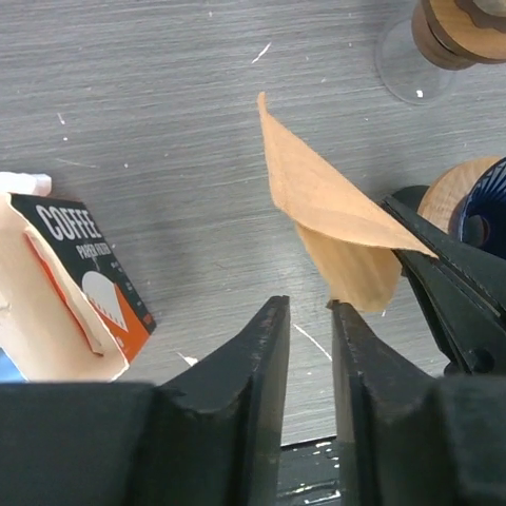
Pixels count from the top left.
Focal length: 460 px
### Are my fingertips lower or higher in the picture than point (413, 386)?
Higher

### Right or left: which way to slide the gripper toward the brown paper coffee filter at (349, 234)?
Right

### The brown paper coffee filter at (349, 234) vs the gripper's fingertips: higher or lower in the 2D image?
Higher

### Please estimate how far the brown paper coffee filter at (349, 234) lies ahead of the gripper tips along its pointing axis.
Approximately 18 mm

